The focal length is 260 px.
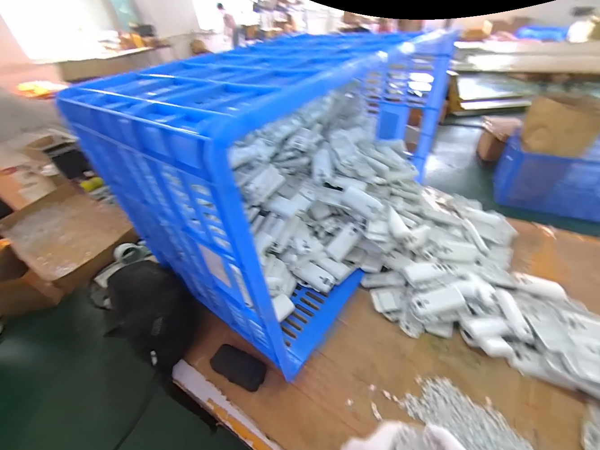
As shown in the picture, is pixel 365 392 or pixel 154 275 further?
pixel 154 275

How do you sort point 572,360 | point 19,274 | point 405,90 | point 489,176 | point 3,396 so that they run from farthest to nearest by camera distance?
point 489,176, point 19,274, point 3,396, point 405,90, point 572,360

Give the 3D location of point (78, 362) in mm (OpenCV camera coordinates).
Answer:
(-1131, 704, 1350)

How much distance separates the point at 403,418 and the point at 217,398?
325 mm

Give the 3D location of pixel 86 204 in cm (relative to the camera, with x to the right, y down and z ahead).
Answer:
(-77.2, -7.4, 95.7)

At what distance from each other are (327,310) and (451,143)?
2.290 m

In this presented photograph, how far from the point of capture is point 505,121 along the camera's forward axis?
6.334 ft

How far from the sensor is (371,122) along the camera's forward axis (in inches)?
28.49

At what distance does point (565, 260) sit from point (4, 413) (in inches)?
87.29

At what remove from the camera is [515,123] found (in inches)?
74.31

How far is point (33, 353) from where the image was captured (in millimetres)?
1279

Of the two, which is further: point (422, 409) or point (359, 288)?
point (359, 288)

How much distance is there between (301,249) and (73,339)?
145.9cm

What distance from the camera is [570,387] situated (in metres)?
0.431

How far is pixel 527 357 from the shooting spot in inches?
18.05

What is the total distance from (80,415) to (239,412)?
147.7 centimetres

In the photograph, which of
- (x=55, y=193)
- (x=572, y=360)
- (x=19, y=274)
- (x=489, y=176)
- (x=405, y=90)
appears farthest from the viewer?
(x=489, y=176)

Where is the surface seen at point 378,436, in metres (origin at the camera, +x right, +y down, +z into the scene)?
(0.101, 0.272, 0.339)

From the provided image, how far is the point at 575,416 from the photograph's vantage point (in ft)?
1.314

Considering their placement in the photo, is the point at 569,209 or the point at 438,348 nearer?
the point at 438,348

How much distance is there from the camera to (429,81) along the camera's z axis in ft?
2.011

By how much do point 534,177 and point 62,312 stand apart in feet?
8.576

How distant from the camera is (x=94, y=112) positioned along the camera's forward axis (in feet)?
1.079
